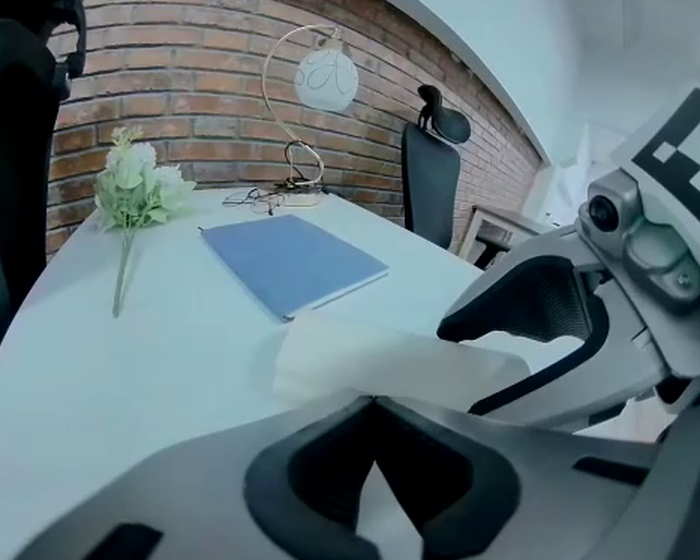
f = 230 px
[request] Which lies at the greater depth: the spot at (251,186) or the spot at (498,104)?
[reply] spot at (498,104)
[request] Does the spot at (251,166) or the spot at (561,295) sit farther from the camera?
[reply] spot at (251,166)
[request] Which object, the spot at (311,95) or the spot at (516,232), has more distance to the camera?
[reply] spot at (516,232)
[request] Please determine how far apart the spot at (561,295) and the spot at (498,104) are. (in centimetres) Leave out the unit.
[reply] 163.7
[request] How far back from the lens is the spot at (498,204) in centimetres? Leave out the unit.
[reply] 170.3
